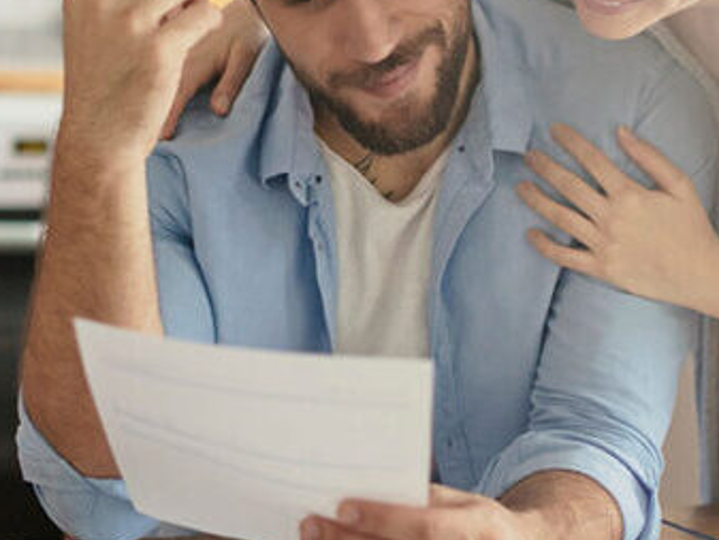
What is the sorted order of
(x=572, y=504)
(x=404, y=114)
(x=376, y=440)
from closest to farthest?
(x=376, y=440) < (x=572, y=504) < (x=404, y=114)

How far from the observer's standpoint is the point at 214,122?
1.71 m

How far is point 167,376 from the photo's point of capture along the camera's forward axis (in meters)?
1.16

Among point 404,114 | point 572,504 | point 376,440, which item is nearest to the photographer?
point 376,440

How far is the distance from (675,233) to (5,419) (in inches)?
66.6

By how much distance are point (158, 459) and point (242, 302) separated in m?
0.46

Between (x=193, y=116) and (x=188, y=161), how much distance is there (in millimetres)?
74

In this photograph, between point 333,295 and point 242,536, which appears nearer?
point 242,536

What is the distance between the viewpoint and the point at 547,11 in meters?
1.71

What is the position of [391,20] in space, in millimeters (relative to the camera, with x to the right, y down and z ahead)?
(26, -204, 1624)

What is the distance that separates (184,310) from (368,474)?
52 centimetres

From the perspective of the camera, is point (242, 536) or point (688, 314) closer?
point (242, 536)

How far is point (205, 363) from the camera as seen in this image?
1.15m

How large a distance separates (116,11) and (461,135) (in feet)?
1.16

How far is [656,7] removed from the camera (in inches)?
59.7

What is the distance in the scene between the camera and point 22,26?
3.55 metres

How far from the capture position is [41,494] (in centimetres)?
153

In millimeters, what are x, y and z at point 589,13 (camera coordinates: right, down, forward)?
(178, -198, 1538)

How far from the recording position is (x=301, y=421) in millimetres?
1140

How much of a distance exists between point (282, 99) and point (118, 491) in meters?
0.39

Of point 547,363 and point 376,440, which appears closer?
point 376,440

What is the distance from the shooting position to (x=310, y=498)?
119 centimetres

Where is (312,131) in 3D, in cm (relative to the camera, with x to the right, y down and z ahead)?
(-4, -12, 168)
